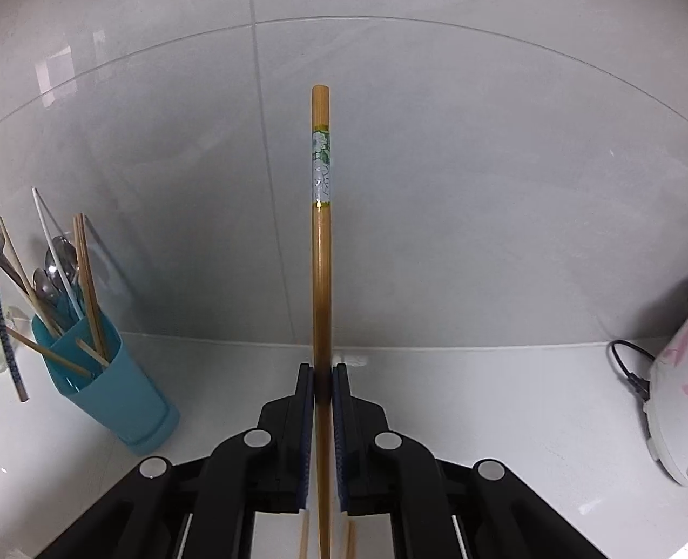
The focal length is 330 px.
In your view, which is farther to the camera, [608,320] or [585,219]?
[608,320]

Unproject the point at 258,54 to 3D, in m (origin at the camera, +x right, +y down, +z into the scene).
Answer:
(-0.055, -0.154, 0.183)

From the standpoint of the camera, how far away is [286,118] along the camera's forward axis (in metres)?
0.216

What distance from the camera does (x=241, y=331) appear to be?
0.379m

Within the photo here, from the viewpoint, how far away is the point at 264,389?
1.139 ft

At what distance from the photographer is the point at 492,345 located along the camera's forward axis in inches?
15.07

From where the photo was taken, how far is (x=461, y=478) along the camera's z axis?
71 mm

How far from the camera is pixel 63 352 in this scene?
0.235 meters

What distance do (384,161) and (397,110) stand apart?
4.1 cm

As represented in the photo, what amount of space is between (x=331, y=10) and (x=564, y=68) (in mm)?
171

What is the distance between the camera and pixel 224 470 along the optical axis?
64 millimetres

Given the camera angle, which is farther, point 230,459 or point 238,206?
point 238,206

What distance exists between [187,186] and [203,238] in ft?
0.180

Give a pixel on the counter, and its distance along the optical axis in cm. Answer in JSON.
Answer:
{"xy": [506, 390], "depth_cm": 34.1}

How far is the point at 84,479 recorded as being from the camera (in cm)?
23.5

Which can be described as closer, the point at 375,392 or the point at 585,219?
the point at 585,219

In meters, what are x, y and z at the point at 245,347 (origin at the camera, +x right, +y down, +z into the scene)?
(-0.120, 0.083, 0.389)

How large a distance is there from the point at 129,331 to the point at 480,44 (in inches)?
20.10

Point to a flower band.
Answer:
(322, 165)
